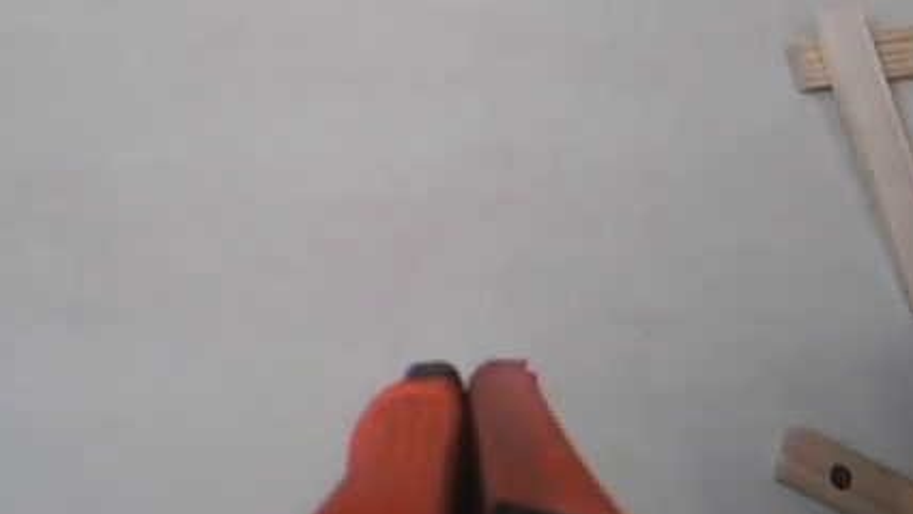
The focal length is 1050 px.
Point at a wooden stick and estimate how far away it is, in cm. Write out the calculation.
Location: (875, 127)
Edge pixels: (859, 167), (912, 148)
Size in the image = √((912 - 859)² + (167 - 148)²) = 56 px
Physical size ≈ 2.0 cm
Depth = focal length × physical size / size in the image = 1050 × 2.0 / 56 = 37.5 cm
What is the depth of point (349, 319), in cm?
32.3
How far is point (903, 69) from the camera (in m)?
0.394
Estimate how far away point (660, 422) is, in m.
0.334
